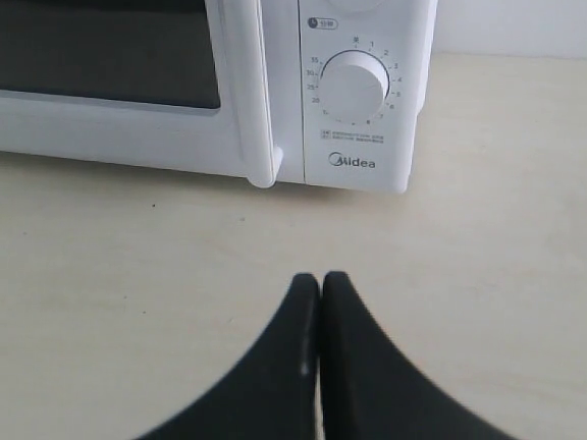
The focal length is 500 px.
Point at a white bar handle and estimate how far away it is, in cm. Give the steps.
Location: (246, 99)
Edges: (228, 71), (266, 66)
Apparent span = √((266 − 228)² + (71 − 66)²) = 38 px
True span ≈ 2.4 cm
Depth = focal length × true span ÷ apparent span = 500 × 2.4 ÷ 38 = 31.6 cm
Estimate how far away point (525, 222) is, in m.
0.389
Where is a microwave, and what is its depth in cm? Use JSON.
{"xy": [268, 67], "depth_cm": 33.9}
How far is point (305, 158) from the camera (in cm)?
37.9
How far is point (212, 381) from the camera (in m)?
0.285
